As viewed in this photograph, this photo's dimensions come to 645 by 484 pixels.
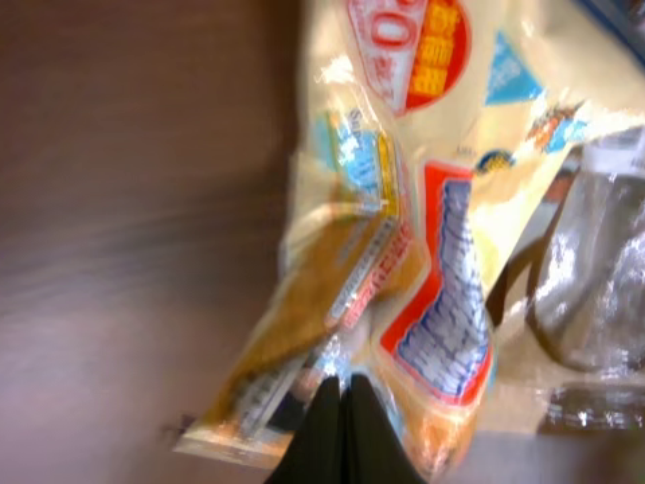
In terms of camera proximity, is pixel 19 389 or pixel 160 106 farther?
pixel 19 389

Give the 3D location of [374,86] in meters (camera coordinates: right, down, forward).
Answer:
(0.017, -0.051, 0.143)

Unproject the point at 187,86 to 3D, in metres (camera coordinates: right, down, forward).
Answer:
(-0.051, -0.059, 0.168)

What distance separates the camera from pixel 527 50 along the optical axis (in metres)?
0.13

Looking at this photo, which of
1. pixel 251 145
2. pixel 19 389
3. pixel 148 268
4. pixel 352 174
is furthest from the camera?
pixel 19 389

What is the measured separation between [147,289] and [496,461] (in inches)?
9.48

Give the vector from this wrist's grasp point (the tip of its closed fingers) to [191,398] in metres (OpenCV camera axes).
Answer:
(-0.076, 0.052, 0.148)

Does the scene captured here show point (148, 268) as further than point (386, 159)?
Yes

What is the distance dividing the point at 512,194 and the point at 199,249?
5.27 inches

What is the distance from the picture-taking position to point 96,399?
242 mm

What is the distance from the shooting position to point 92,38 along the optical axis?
0.16 metres

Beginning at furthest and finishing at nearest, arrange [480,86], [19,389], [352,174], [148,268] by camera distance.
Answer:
1. [19,389]
2. [148,268]
3. [352,174]
4. [480,86]

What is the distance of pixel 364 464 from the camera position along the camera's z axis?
5.9 centimetres

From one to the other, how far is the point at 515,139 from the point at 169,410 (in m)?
0.22

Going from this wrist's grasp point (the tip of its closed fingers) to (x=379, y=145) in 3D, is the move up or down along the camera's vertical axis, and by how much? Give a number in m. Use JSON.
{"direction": "up", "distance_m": 0.067}

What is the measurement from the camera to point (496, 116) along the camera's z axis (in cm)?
13.9

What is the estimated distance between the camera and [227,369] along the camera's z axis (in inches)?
9.18

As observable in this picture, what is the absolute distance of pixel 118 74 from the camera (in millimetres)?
165

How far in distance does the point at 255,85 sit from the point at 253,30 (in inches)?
0.75

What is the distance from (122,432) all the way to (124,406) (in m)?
0.02

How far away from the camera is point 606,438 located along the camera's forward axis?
0.27 m

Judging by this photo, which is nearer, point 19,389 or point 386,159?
point 386,159

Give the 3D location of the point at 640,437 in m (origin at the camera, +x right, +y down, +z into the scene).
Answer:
(0.209, 0.129, 0.271)

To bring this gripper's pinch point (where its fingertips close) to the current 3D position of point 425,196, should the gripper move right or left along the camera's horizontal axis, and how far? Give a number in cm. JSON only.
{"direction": "right", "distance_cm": 2.9}

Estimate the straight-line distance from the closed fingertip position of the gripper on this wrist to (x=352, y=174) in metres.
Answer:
0.09

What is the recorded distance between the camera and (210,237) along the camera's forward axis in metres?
0.20

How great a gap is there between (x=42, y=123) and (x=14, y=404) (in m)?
0.16
